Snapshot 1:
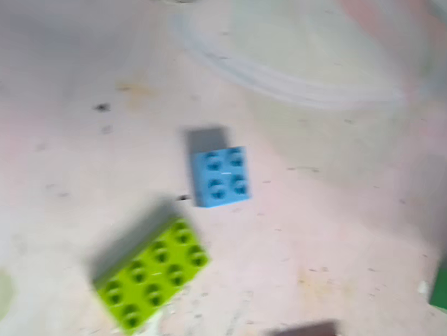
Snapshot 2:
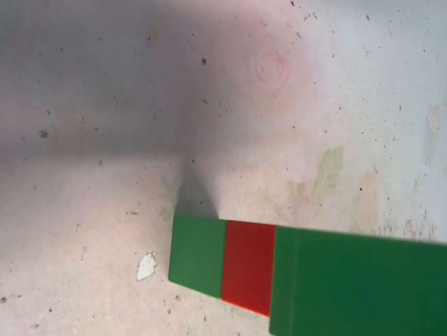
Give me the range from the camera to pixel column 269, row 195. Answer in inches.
9.2
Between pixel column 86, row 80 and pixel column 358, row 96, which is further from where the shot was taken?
pixel column 358, row 96
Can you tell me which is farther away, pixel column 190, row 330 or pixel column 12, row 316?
pixel column 190, row 330
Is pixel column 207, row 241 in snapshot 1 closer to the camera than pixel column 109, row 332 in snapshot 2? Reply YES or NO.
NO.
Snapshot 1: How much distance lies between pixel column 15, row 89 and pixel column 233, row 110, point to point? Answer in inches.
5.4
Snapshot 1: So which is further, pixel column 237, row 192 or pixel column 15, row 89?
pixel column 237, row 192
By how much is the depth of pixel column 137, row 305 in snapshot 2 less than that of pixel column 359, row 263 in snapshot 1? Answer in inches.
5.4
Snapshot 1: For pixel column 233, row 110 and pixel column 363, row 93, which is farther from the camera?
pixel column 363, row 93
